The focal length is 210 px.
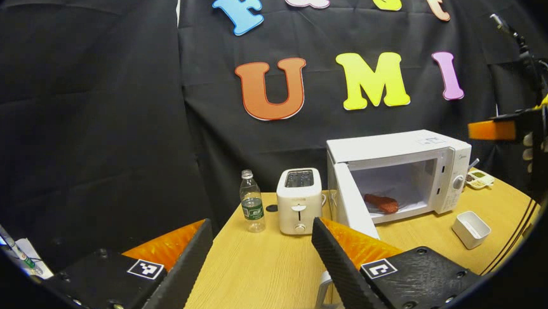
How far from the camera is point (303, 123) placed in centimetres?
83.1

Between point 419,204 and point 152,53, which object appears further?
point 152,53

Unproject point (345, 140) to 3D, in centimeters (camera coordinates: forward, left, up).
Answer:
(63.2, -23.5, 4.6)

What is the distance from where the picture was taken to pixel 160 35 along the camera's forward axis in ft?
2.002

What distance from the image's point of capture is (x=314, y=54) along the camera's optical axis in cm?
76.1

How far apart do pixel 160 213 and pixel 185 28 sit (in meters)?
0.926

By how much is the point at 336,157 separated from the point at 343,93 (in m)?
0.465

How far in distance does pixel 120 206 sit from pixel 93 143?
27.2 centimetres

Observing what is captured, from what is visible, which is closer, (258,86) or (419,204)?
(419,204)

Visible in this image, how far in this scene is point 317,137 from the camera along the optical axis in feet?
2.757

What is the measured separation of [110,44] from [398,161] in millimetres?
996

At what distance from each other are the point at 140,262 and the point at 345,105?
0.877m

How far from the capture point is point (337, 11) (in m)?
0.688

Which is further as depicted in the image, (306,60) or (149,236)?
(306,60)

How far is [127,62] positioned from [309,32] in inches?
30.47

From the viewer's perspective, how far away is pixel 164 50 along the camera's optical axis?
639 millimetres

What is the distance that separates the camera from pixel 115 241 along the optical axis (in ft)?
1.705

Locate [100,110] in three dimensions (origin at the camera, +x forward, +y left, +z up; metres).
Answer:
(0.478, 0.579, 0.146)

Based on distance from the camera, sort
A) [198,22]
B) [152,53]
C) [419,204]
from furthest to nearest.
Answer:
1. [198,22]
2. [152,53]
3. [419,204]

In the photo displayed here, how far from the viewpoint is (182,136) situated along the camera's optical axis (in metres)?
0.766

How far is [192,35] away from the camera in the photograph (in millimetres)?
707

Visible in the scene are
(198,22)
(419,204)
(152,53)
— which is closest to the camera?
(419,204)

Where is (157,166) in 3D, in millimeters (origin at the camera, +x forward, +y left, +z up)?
(680, 442, -65)
